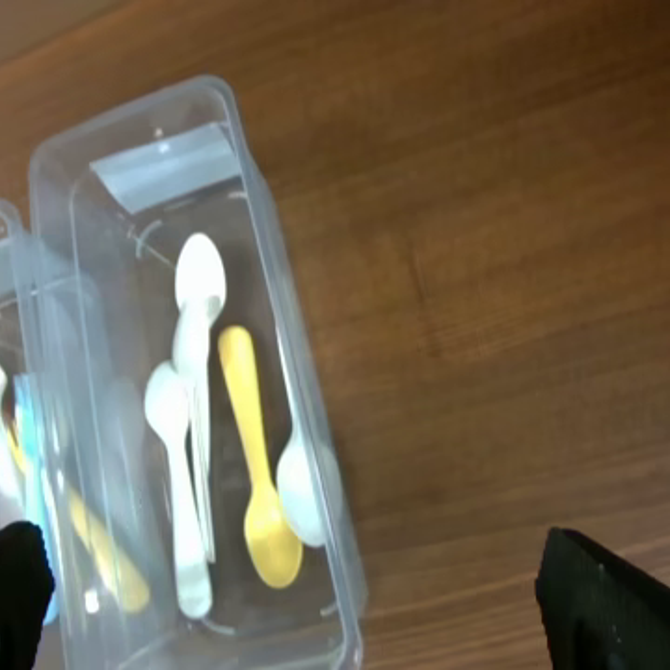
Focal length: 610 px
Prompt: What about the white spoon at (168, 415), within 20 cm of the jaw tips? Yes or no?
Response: no

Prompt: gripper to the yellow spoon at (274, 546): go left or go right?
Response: left

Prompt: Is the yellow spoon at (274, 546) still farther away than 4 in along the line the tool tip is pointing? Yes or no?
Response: yes

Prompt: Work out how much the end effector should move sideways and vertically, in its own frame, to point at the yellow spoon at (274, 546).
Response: left 1.2 cm, then down 18.6 cm

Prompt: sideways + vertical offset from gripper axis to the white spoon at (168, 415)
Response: left 8.3 cm, then down 14.2 cm

